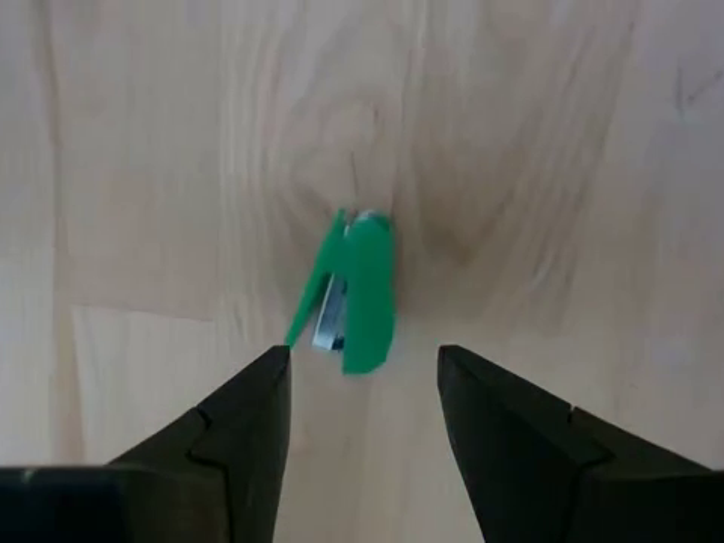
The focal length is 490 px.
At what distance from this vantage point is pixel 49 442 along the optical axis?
0.515 feet

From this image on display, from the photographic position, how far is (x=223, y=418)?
6.9 centimetres

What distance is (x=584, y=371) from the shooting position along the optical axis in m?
0.134

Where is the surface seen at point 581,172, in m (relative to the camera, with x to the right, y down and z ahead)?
(0.051, -0.023, 0.120)

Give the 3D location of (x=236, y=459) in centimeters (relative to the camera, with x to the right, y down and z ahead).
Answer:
(-1.6, 2.4, 6.0)

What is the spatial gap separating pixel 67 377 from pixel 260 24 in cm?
12.2

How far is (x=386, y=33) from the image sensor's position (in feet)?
0.376

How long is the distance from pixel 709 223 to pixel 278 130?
105 millimetres

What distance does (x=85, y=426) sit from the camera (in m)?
0.154

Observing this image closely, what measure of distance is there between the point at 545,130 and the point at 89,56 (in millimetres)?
115

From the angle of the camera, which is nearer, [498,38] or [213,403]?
[213,403]

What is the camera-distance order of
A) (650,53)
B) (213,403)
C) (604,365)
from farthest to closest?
1. (604,365)
2. (650,53)
3. (213,403)

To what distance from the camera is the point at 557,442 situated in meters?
0.066

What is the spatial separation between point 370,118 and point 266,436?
0.259 feet

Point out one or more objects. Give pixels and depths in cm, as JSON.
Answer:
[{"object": "green stapler", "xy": [350, 291], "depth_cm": 11.7}]

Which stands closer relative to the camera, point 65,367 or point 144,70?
point 144,70

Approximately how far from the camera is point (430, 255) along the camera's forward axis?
5.04 inches

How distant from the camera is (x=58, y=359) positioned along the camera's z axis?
14.7 centimetres
